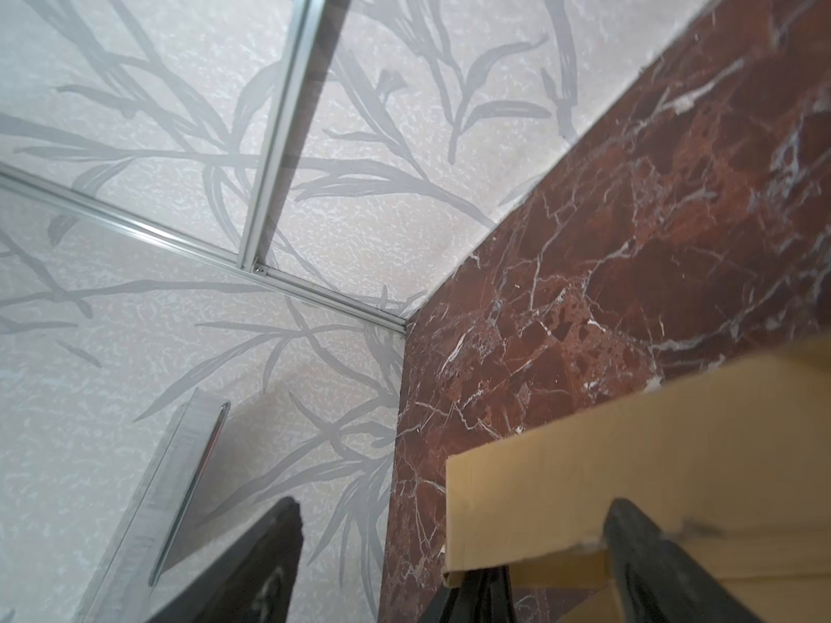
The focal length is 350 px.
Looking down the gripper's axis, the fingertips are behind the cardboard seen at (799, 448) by 0.6 centimeters.
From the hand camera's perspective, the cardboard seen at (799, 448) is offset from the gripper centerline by 1.5 centimeters up.
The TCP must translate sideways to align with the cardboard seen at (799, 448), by 9.5 centimeters right.
